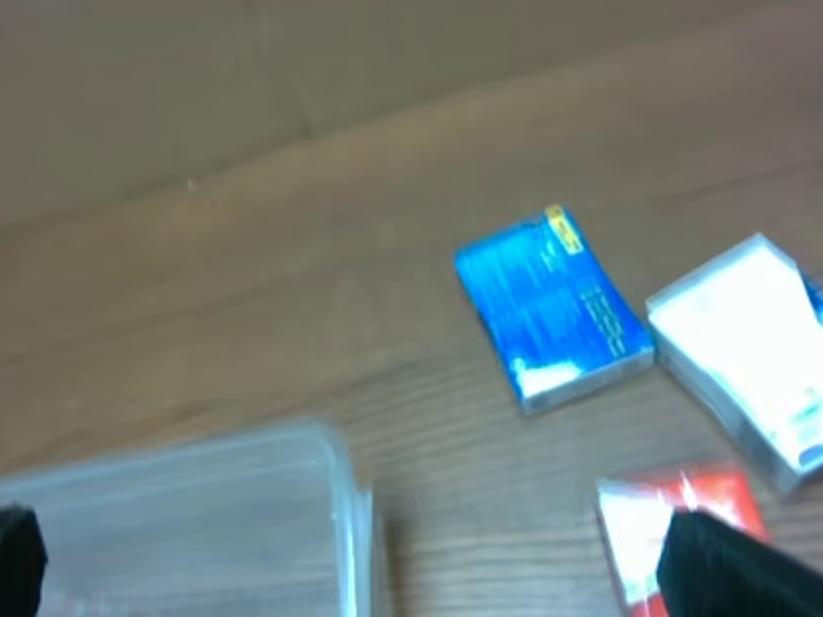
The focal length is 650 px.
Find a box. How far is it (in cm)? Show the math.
Pixel: (563, 327)
Opposite edges: (491, 338), (609, 283)
Span in pixels = sqrt((609 - 491)^2 + (338 - 283)^2) = 130 px
Actual span ≈ 7.9 cm
Distance from the camera = focal length * actual span / span in pixels = 650 * 7.9 / 130 = 39.5 cm
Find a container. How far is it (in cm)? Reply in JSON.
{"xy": [213, 571], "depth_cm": 40.6}
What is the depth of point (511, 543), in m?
0.36
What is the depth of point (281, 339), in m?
0.49
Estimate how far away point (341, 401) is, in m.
0.45
